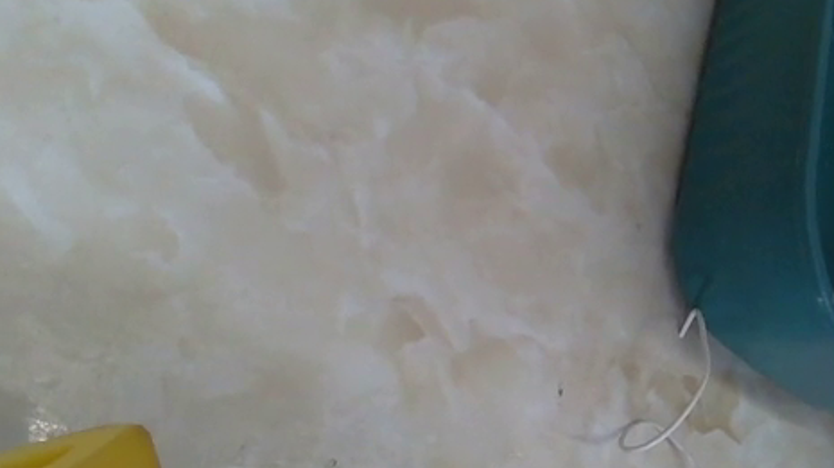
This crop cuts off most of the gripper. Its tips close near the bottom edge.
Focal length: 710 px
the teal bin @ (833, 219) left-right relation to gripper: right
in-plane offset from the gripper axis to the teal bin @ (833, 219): 16.8cm right, 9.3cm down
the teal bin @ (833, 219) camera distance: 36.5cm
